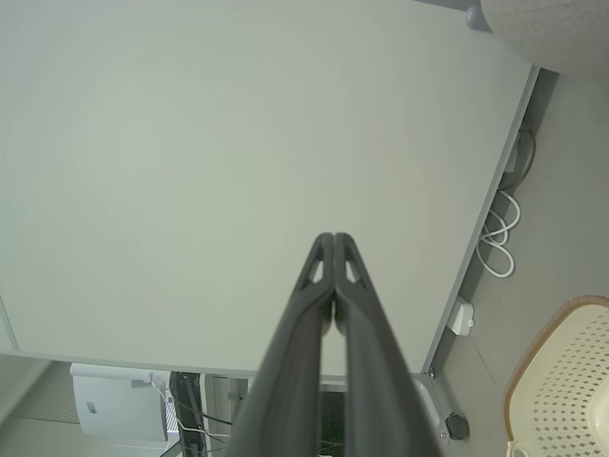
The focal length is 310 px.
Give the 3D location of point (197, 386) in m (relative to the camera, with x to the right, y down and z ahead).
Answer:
(-0.355, 0.528, 1.062)

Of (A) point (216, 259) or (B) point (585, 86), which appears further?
(A) point (216, 259)

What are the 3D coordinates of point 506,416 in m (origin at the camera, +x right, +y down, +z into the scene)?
(0.318, 0.299, 0.450)

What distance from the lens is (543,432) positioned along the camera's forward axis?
437 millimetres

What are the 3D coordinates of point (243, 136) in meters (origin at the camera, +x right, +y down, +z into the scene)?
(-0.124, -0.189, 0.646)

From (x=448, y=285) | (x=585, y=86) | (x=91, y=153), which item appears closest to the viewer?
(x=585, y=86)

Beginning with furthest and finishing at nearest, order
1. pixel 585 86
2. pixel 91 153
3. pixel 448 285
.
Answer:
pixel 448 285, pixel 91 153, pixel 585 86

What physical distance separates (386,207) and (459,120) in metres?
0.241

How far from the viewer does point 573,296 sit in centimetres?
51.0

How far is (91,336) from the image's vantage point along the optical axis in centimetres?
88.9

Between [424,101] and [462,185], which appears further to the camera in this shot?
[462,185]

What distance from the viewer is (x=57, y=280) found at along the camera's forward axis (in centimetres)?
81.2

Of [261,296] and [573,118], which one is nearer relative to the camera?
[573,118]

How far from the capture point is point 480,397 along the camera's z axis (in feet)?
2.466

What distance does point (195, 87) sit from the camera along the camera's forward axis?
23.99 inches

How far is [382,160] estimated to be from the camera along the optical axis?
0.657m

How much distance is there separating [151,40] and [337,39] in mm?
339

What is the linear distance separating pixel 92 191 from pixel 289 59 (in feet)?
1.660

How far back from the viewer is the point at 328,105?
24.16 inches

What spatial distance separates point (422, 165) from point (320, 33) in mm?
335

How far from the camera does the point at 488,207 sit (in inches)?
27.37

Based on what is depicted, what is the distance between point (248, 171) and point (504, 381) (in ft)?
2.484

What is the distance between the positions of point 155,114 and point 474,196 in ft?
2.326
